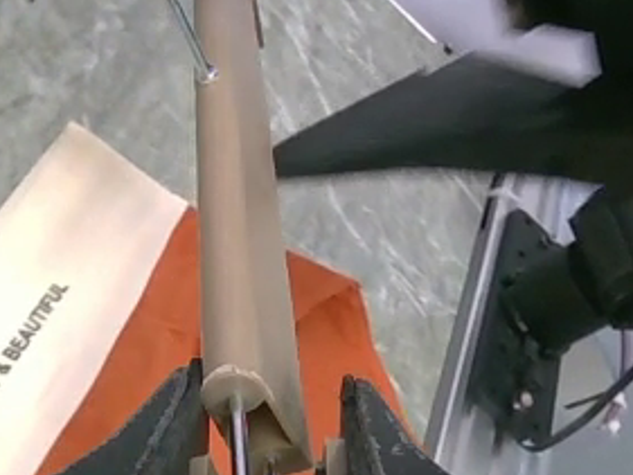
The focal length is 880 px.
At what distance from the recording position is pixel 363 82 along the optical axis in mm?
667

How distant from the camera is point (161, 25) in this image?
1.820ft

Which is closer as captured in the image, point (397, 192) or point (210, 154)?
point (210, 154)

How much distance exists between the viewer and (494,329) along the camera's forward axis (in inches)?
23.55

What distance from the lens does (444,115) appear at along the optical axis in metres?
0.23

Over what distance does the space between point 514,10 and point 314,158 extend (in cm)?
7.1

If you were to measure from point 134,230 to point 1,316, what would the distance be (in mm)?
90

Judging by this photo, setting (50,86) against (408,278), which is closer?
(50,86)

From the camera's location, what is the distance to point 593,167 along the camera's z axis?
21.0 cm

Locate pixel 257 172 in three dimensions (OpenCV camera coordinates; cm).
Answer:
(-1.2, -1.3, 18.0)

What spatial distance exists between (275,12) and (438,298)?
0.772ft

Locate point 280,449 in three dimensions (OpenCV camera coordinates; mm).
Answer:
(-6, 33, 137)

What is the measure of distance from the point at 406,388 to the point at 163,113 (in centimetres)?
21.7

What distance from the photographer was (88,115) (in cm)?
47.9

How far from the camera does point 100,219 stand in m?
0.44

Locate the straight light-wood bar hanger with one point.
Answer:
(239,226)

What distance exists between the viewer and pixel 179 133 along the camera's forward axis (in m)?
0.52

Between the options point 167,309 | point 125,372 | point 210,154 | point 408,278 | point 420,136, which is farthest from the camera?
point 408,278
